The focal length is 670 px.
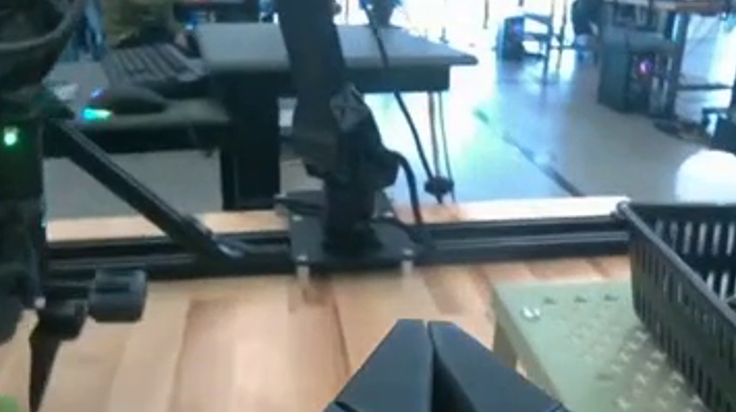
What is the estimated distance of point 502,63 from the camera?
5817 mm

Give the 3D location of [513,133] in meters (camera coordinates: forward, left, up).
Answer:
(4.559, -0.981, 0.486)

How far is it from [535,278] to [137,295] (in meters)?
0.41

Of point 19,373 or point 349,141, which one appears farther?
point 349,141

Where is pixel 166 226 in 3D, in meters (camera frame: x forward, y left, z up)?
(0.661, 0.198, -0.021)

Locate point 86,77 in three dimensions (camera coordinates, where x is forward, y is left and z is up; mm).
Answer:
(1241, 517, 235)

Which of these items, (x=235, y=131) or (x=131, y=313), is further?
(x=235, y=131)

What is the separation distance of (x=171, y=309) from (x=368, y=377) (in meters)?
0.58

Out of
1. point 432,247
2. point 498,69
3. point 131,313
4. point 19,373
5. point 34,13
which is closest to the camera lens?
point 34,13

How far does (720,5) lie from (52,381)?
186.41 inches

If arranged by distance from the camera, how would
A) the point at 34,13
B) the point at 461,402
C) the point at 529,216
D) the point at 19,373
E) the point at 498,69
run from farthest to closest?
the point at 498,69 > the point at 529,216 > the point at 19,373 > the point at 34,13 > the point at 461,402

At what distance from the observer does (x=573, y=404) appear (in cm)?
25.1

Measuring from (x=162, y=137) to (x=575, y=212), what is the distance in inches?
25.08

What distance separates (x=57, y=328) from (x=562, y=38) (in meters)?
5.50

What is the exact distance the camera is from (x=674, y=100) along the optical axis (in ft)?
15.90

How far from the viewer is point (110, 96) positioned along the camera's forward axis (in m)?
1.07

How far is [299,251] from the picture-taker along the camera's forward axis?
2.261ft

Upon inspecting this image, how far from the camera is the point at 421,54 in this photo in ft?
3.88

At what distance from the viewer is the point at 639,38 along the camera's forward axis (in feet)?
15.96

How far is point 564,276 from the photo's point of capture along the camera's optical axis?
696mm

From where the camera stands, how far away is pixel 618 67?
16.636 feet

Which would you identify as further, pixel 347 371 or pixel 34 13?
pixel 347 371

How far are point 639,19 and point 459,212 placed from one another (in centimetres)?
475.5
